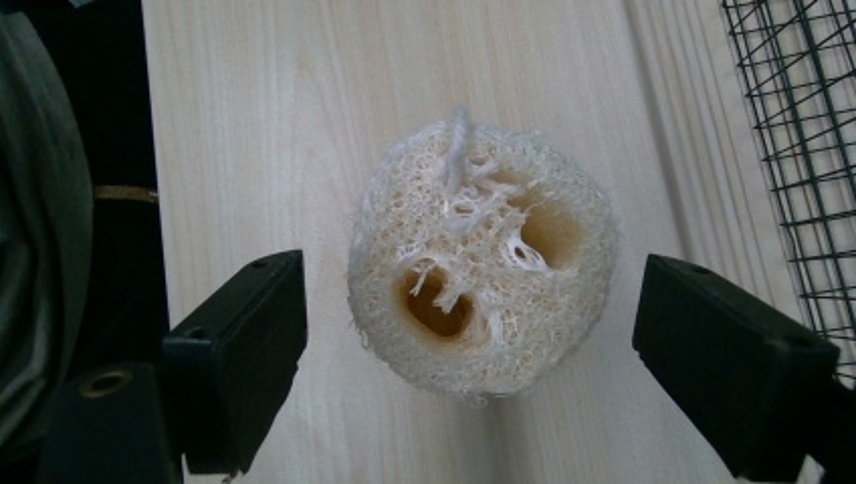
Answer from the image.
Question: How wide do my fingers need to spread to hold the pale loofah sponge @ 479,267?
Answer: 5.9 centimetres.

